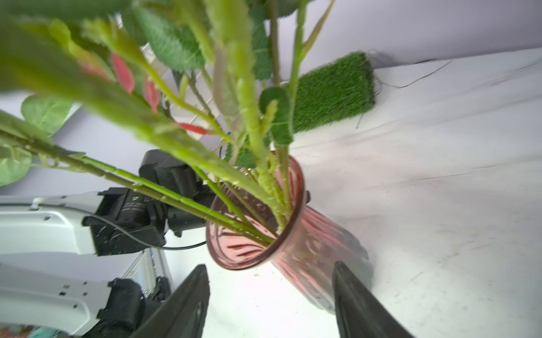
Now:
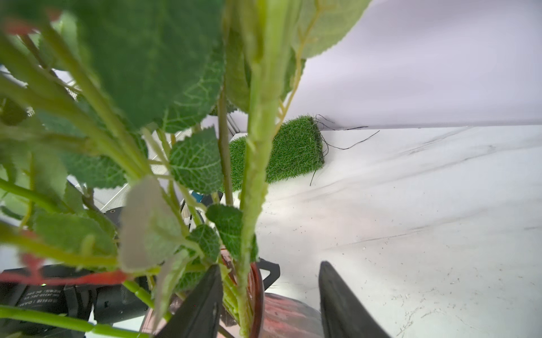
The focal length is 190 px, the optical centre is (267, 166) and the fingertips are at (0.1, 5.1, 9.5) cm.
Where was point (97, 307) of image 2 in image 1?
[169, 218]
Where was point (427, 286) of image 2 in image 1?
[484, 222]
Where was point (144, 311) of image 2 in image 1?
[203, 223]
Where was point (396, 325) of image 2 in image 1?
[439, 254]
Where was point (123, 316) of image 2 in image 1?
[188, 225]
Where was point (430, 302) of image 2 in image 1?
[485, 237]
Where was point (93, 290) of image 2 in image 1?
[164, 206]
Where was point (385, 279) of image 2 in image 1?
[433, 215]
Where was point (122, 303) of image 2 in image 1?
[185, 216]
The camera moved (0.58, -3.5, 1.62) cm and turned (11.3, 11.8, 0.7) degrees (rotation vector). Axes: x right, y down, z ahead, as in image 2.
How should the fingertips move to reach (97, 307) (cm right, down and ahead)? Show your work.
In image 1: (169, 218)
Lens distortion: small, but non-square pixels can throw off triangulation
Estimated depth ≈ 20.0 cm
Right of the camera ≈ -18.0 cm
Down from the camera ≈ 13.9 cm
Offset = (right, down, depth) - fingertips = (-18.0, 13.9, 20.0) - (0.1, 5.1, 9.5) = (-18.1, 8.8, 10.5) cm
Between the fingers? no
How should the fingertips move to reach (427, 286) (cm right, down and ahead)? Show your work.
In image 1: (484, 222)
Lens distortion: small, but non-square pixels can throw off triangulation
Estimated depth ≈ 24.3 cm
Right of the camera ≈ 20.5 cm
Down from the camera ≈ 14.4 cm
Offset = (right, down, depth) - fingertips = (20.5, 14.4, 24.3) - (0.1, 5.1, 9.5) = (20.4, 9.3, 14.8) cm
Between the fingers? no
